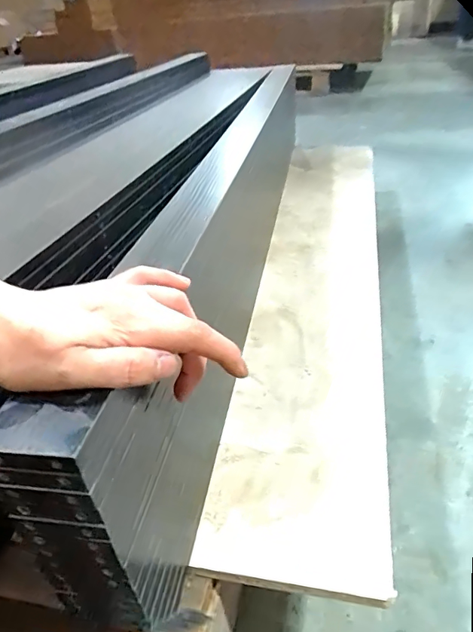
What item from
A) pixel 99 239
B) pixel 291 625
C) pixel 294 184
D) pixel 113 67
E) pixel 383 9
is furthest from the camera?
pixel 383 9

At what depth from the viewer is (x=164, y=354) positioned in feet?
0.825

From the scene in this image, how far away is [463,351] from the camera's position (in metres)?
0.750

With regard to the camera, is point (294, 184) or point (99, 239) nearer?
point (99, 239)

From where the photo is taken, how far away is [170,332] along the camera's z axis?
0.250 meters

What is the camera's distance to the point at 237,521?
393 mm

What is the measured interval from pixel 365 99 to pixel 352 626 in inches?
97.02

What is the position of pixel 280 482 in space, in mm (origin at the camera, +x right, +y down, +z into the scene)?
(39, 149, 422)

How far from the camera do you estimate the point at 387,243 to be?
97.2 centimetres

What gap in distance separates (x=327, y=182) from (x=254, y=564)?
2.858 feet

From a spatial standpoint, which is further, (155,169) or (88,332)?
(155,169)

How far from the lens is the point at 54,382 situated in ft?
0.769

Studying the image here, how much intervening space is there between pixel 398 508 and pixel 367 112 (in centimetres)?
229.4

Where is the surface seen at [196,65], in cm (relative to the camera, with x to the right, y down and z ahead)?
(-10.5, -65.5, 123.1)

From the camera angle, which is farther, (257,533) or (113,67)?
(113,67)

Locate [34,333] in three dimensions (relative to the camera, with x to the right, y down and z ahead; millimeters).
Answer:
(-100, 9, 233)

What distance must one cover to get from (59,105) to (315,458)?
0.668m

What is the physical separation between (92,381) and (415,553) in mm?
411

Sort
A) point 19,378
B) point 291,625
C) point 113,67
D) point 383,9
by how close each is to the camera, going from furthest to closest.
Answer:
1. point 383,9
2. point 113,67
3. point 291,625
4. point 19,378

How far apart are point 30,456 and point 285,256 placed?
0.607m

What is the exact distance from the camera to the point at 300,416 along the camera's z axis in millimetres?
484

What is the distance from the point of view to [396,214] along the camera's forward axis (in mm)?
1112

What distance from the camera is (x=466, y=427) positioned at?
23.50 inches
